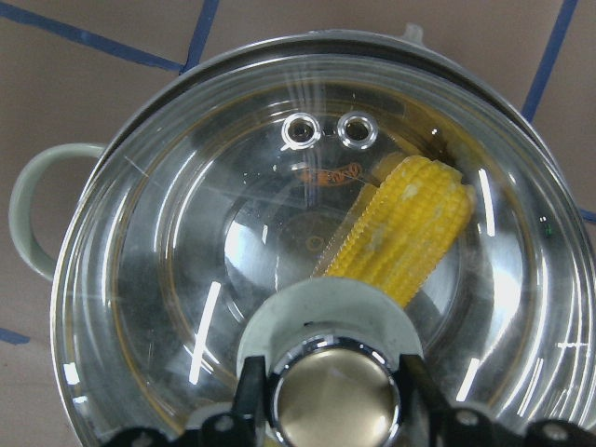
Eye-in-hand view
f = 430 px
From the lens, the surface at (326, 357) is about 0.14 m away.
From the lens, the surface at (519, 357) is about 0.22 m away.
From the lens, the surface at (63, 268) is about 0.19 m away.
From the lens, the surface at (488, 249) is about 0.24 m away.
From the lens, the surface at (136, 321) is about 0.23 m away.
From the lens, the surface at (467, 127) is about 0.21 m away.
